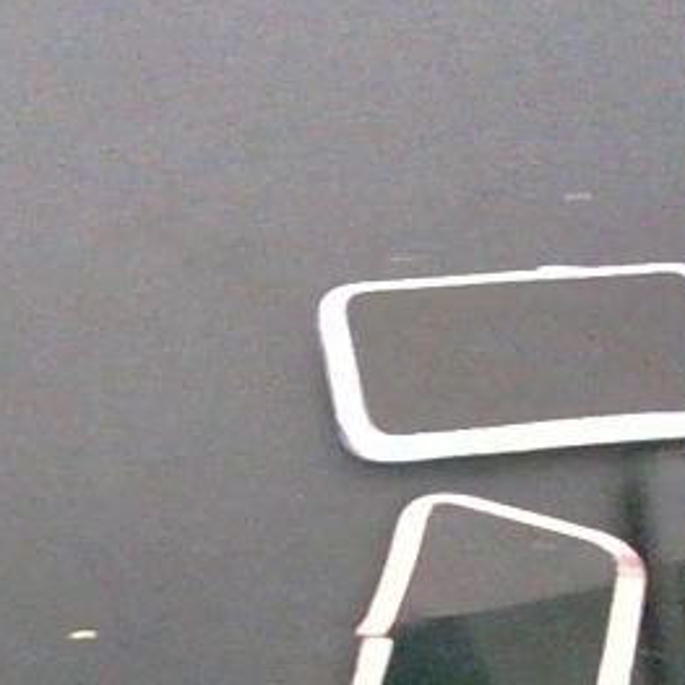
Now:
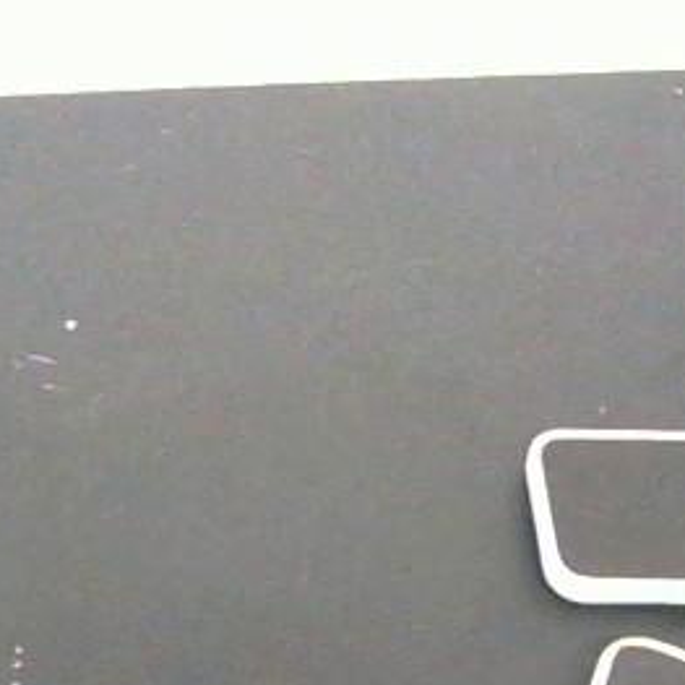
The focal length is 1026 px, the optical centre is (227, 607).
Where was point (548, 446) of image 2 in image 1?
[349, 302]
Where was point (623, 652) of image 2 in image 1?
[433, 511]
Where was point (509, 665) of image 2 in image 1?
[315, 534]
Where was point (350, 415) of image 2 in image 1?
[138, 286]
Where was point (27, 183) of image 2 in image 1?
out of view
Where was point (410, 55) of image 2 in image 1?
out of view
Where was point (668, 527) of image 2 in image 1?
[467, 375]
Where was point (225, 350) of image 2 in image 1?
[0, 226]
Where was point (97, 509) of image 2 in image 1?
out of view
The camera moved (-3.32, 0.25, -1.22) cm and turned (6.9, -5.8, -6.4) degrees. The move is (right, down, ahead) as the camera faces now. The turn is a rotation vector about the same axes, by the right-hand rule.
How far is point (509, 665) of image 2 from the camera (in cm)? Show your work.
Same point in image 1: (315, 534)
Lens distortion: small
With the camera's turn undone = (315, 534) rotated by (-6.9, 5.8, 6.4) degrees = (422, 674)
Disparity in x = 422 - 509 = -87 px
Pixels from centre = 422 - 227 = 195 px
Depth = (focal length * move right - pixels from centre * move ahead) / disparity = (1026 * (-3.32) - 195 * (-1.22)) / (-87) = (-3406.32 - (-237.9)) / (-87) = -3168.42 / (-87) = 36.4 cm
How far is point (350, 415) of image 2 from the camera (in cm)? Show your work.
Same point in image 1: (138, 286)
Lens distortion: small
With the camera's turn undone = (138, 286) rotated by (-6.9, 5.8, 6.4) degrees = (271, 416)
Disparity in x = 271 - 350 = -79 px
Pixels from centre = 271 - 227 = 44 px
Depth = (focal length * move right - pixels from centre * move ahead) / disparity = (1026 * (-3.32) - 44 * (-1.22)) / (-79) = (-3406.32 - (-53.68)) / (-79) = -3352.64 / (-79) = 42.4 cm
